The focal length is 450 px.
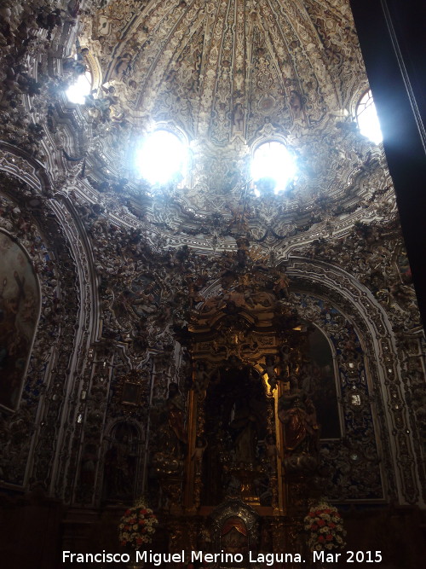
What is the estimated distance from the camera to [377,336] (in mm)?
11570

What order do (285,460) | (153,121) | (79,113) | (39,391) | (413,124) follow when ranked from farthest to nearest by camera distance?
(153,121) > (79,113) > (39,391) > (285,460) > (413,124)

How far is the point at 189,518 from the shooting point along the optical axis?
766 cm

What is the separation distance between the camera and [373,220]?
40.0 feet

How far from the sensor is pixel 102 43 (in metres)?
13.7

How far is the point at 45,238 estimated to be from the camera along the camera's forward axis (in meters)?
11.1

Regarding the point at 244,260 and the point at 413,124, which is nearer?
the point at 413,124

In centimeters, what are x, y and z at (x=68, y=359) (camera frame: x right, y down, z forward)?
(-339, 176, 1050)

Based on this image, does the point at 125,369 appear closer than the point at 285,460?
No

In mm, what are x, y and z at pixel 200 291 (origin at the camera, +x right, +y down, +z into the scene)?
(-364, 201, 13188)

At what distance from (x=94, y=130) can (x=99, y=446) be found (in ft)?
27.3

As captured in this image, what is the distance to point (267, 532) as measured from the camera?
744cm

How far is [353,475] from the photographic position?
10.5 meters

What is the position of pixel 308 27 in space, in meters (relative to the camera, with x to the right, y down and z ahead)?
(3.24, -8.67, 15.14)

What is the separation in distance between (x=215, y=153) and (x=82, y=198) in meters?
5.78

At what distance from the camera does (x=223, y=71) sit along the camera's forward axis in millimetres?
16234

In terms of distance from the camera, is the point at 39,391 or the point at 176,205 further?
the point at 176,205

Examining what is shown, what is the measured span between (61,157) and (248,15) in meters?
9.15

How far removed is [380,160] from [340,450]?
7.74 metres

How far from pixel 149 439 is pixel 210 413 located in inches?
92.4

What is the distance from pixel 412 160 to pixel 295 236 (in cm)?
1187

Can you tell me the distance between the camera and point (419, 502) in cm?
953

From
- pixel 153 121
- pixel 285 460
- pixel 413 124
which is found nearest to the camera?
pixel 413 124
